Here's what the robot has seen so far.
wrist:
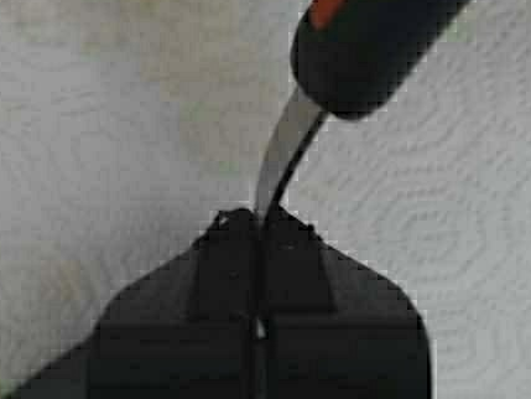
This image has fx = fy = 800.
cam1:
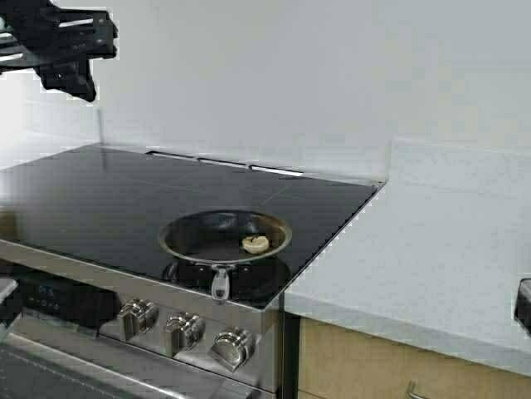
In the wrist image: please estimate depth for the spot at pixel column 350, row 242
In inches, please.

9.4 inches.

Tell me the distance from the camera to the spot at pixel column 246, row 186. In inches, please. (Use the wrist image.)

9.3 inches.

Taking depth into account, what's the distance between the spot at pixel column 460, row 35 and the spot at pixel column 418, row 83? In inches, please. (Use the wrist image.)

0.7 inches.

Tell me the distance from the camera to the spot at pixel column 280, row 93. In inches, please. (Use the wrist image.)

8.6 inches.

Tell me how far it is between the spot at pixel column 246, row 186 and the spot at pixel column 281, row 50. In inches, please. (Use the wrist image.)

1.8 inches.

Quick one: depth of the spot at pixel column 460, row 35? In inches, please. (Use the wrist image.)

8.0 inches.

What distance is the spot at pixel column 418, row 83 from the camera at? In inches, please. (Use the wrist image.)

8.3 inches.

